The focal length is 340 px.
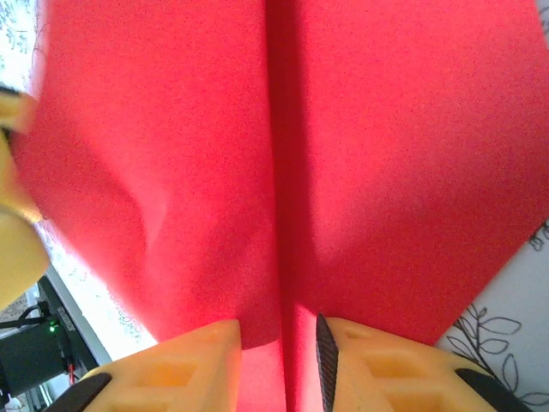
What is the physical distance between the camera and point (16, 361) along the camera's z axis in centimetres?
34.4

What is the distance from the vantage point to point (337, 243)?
0.08 meters

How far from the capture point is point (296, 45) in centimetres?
7.3

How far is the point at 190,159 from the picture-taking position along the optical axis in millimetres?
93

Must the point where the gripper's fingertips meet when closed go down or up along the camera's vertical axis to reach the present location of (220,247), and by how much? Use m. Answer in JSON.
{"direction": "up", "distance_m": 0.024}

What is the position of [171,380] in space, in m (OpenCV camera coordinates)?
(-0.022, 0.037, 0.070)

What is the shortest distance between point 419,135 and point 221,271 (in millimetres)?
63

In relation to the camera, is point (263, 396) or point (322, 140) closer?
point (322, 140)

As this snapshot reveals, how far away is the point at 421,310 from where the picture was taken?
0.07m

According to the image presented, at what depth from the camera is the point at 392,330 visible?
3.07 inches

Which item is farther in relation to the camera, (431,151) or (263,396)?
(263,396)

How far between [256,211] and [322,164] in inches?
0.93

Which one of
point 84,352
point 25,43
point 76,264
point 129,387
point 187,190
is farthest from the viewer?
point 84,352

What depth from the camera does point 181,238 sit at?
0.337 feet

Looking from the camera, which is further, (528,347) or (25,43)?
(25,43)

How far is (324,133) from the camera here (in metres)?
0.07

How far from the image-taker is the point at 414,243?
69mm

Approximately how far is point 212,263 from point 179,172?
28 mm

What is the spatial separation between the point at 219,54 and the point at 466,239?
6.9 cm

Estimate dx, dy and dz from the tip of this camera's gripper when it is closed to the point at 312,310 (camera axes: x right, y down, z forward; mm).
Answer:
(9, -7, -2)

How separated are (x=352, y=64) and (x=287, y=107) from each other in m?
0.02

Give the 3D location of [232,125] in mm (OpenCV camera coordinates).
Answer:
(-11, -21, 86)

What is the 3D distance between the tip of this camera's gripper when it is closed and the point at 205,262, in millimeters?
30

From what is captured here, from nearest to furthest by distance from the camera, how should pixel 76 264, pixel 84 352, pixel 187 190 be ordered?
pixel 187 190 < pixel 76 264 < pixel 84 352

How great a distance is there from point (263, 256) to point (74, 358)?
0.39 meters

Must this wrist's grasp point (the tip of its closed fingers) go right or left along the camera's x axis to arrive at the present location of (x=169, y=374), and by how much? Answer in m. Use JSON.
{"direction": "left", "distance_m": 0.024}

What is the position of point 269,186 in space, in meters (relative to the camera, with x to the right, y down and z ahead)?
(-0.002, -0.005, 0.089)
